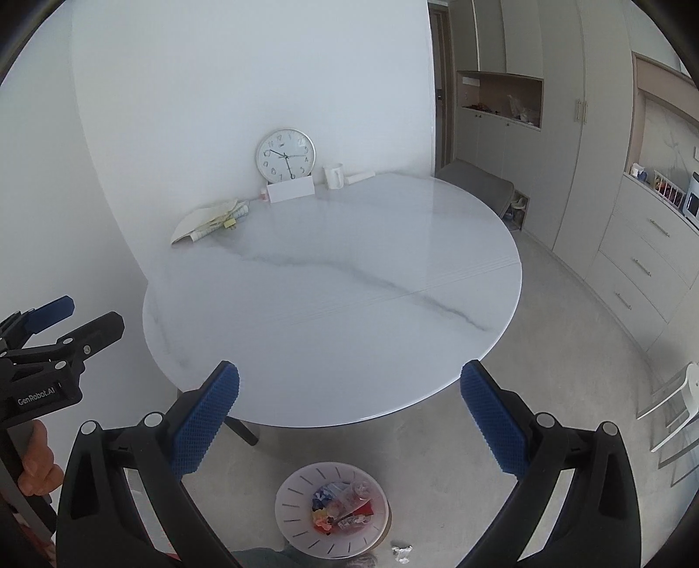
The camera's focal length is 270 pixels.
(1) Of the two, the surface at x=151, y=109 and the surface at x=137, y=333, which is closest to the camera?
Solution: The surface at x=151, y=109.
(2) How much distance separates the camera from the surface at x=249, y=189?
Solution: 107.4 centimetres.
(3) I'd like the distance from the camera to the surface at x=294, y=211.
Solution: 95.5 centimetres.
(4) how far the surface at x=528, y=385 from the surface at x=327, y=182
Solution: 135.1 centimetres.
